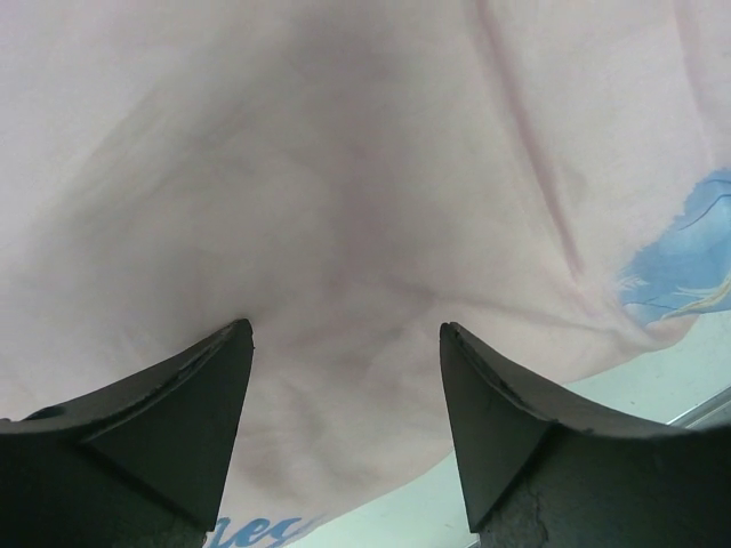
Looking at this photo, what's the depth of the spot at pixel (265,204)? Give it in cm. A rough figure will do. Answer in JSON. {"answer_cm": 14}
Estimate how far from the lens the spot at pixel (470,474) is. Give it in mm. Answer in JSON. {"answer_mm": 110}
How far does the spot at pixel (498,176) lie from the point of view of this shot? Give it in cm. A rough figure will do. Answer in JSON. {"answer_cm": 17}
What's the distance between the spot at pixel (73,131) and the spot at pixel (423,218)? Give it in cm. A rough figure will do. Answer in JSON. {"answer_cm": 11}
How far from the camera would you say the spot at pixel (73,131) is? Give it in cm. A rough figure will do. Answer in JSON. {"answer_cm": 12}
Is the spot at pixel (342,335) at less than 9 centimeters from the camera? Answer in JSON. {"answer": false}
